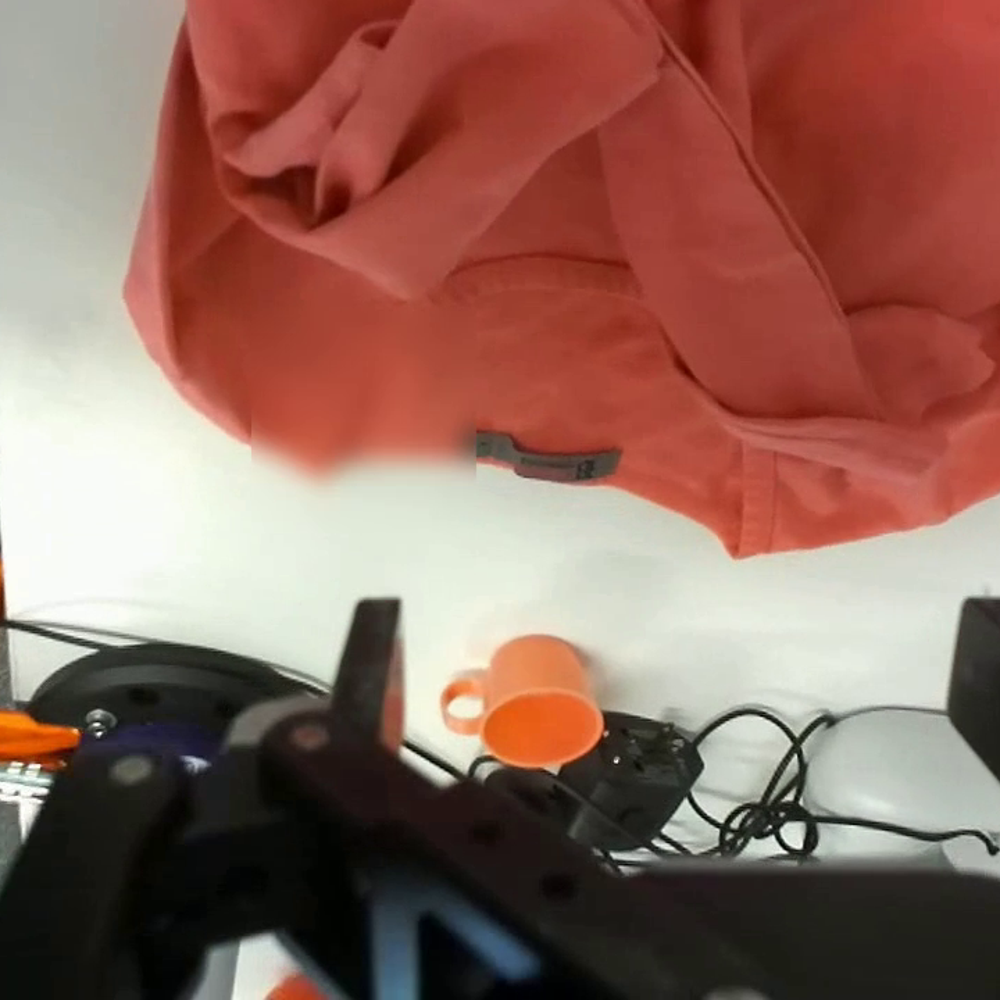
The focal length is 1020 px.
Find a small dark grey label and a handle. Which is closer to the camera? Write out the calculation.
Small dark grey label: at (552, 460), depth ~ 41.7 cm
Handle: at (450, 697), depth ~ 51.5 cm
Comparison: 41.7 < 51.5
Answer: small dark grey label
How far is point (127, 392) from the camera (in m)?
0.405
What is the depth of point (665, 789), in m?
0.524
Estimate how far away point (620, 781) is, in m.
0.520
